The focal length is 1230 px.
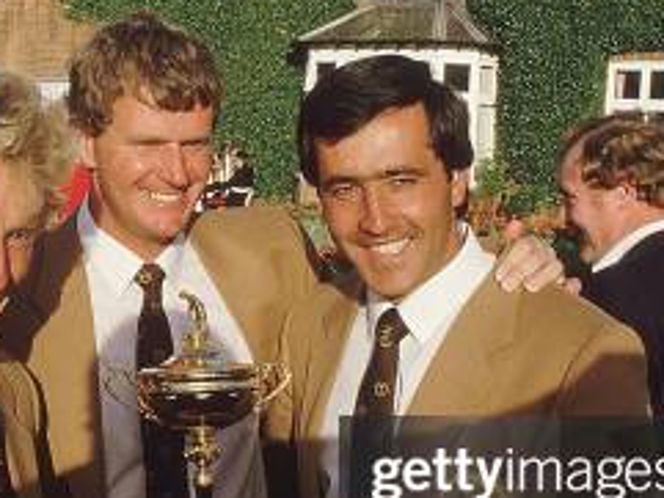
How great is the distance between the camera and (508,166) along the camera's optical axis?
25.7 meters

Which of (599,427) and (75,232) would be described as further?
(75,232)

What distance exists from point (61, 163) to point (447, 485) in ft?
3.09

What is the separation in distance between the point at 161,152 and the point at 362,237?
665 millimetres

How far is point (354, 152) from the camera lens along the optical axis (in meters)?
2.52

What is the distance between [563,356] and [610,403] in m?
0.12

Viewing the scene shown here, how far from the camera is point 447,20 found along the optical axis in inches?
1021

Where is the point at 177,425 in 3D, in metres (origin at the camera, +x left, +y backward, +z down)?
(0.27, -2.16, 0.31)

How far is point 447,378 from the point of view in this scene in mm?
2401

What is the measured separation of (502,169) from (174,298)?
75.9ft

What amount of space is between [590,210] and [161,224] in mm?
1623

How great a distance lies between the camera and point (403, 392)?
2461mm

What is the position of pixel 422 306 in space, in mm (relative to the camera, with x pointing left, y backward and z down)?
(-179, -2520, 117)

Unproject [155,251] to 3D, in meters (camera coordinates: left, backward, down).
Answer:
(0.43, -2.98, 0.01)

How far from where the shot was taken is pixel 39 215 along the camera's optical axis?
2194 millimetres

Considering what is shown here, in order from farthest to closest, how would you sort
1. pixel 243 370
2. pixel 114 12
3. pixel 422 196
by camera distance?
pixel 114 12 > pixel 422 196 > pixel 243 370

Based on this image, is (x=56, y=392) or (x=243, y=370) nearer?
(x=243, y=370)

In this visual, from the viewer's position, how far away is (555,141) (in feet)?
82.9

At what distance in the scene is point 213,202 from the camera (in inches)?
659

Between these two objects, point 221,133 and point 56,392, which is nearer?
point 56,392

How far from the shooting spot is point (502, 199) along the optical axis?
25.2m

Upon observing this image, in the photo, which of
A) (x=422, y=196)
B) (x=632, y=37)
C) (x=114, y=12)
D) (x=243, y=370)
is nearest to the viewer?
(x=243, y=370)

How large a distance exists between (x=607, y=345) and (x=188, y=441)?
80 cm
